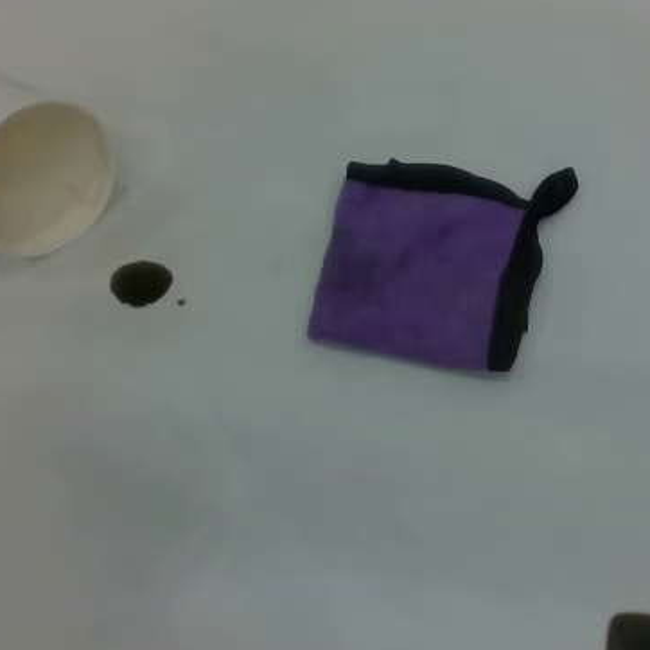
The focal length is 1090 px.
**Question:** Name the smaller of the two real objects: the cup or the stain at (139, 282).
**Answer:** The stain

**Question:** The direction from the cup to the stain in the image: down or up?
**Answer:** Down

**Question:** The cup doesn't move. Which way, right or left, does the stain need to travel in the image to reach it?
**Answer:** Left

